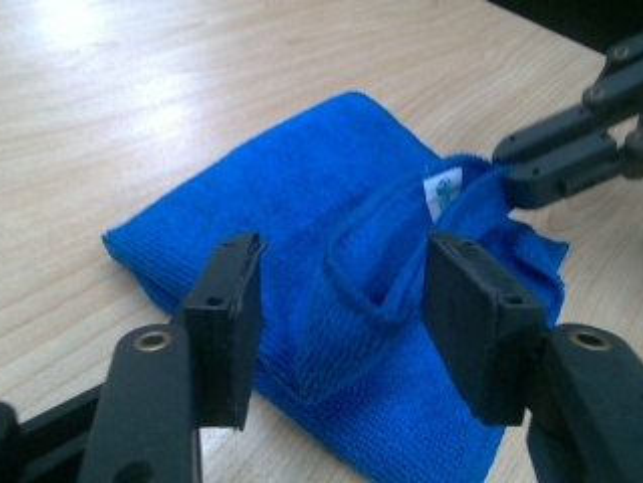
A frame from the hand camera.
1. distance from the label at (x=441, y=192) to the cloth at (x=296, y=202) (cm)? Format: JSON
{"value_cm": 6.0}
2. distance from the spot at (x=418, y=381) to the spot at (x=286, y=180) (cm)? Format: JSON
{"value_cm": 9.7}
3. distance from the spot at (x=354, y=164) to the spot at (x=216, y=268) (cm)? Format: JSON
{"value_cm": 13.1}
